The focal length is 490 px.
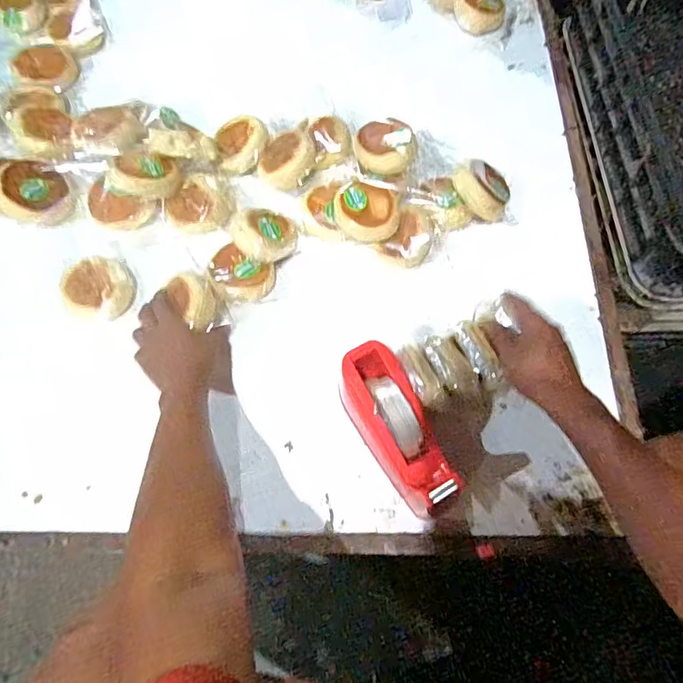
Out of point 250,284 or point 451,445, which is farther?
point 250,284

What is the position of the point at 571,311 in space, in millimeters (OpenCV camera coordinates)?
(316, -41, 648)

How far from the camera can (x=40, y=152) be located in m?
0.750

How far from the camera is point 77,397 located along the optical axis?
68.4 cm

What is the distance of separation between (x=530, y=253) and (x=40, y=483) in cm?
70.2

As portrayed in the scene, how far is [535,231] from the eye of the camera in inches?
27.52

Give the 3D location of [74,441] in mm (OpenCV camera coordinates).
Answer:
(-337, 126, 654)

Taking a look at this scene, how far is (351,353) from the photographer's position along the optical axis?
0.551 m

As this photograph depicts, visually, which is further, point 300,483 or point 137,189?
point 137,189

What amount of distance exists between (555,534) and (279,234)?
20.09 inches

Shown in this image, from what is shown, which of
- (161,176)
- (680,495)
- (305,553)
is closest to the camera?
(680,495)

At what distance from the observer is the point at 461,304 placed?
0.672 m

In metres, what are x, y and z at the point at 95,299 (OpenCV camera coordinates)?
(-0.327, -0.058, 0.678)

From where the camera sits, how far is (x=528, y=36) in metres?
0.861

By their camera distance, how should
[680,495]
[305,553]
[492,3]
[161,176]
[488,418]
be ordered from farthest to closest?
1. [492,3]
2. [161,176]
3. [488,418]
4. [305,553]
5. [680,495]

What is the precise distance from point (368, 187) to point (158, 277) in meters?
0.325

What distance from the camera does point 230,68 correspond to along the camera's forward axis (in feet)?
3.099

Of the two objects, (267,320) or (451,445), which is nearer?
(451,445)

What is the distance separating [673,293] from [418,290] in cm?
36.1

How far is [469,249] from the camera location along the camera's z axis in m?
0.698

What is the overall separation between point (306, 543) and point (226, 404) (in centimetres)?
19.5

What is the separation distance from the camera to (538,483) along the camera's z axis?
1.926 ft

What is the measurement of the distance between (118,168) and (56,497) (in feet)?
1.411
